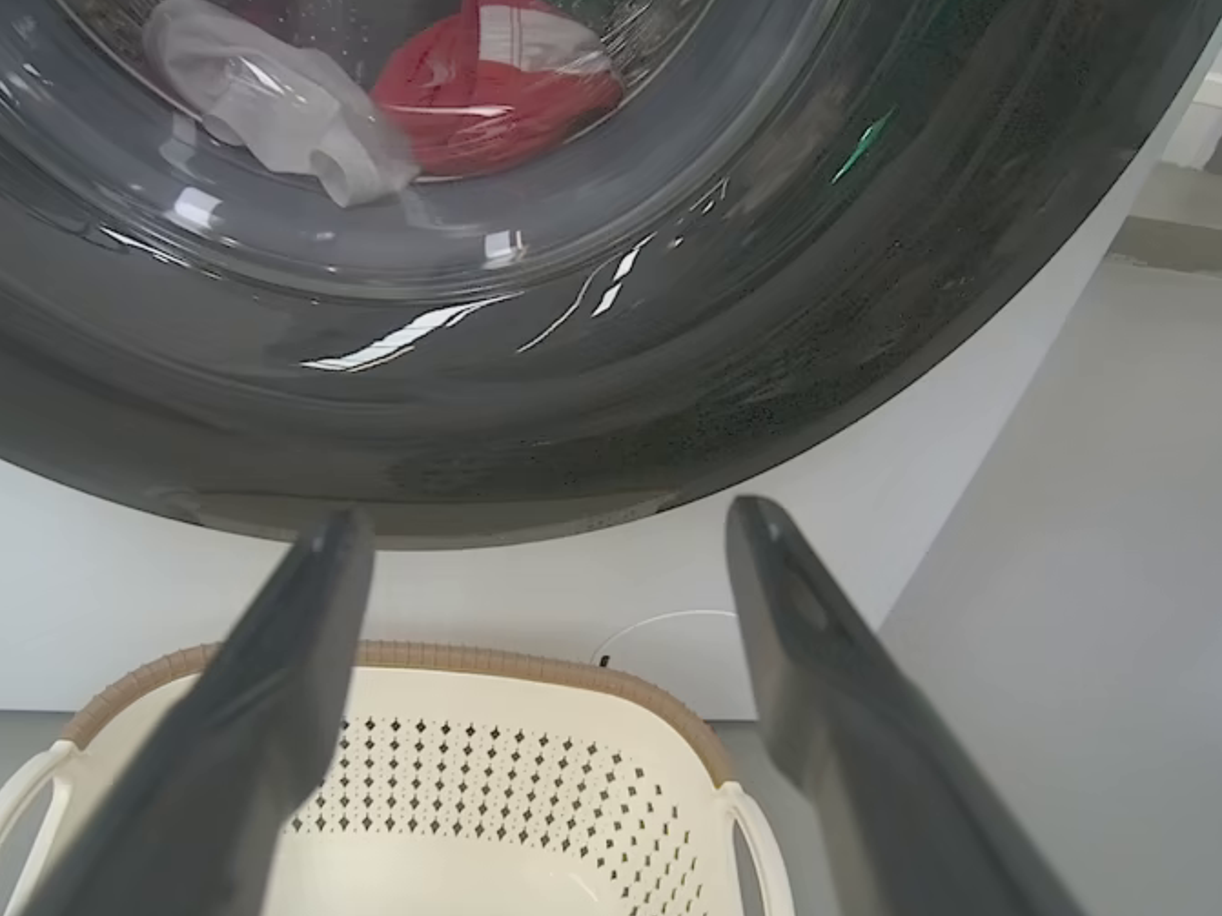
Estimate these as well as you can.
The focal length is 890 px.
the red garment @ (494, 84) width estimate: 8 centimeters
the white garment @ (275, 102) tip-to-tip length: 11 centimeters
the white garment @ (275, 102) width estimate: 4 centimeters
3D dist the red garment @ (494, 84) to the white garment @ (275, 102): 9 centimeters
